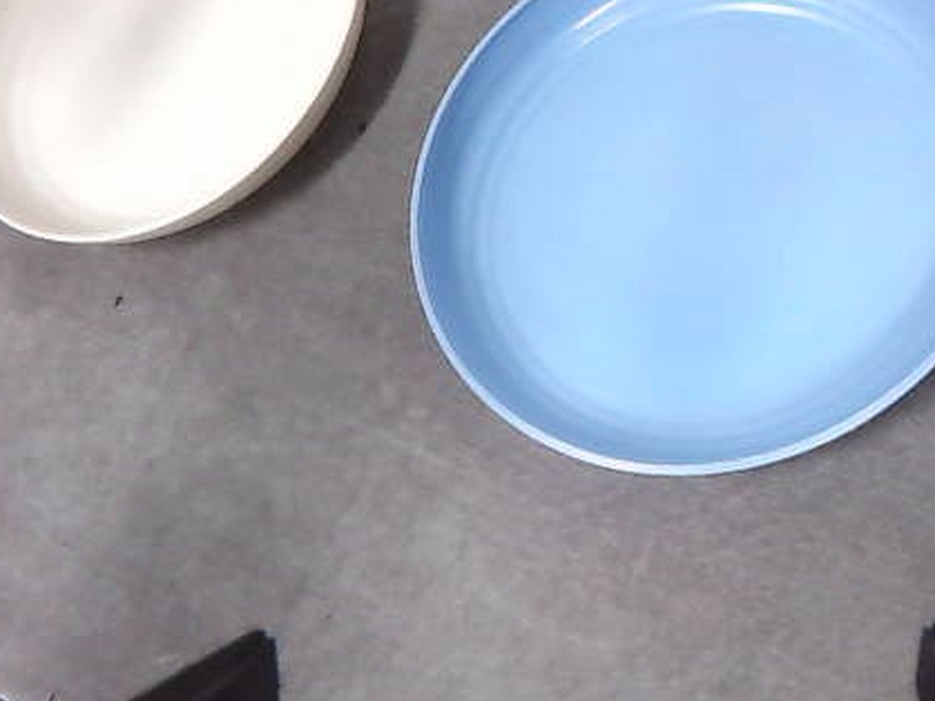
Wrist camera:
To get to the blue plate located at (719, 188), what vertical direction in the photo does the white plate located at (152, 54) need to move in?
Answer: Down
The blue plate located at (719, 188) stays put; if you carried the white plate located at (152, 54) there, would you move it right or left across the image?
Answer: Right
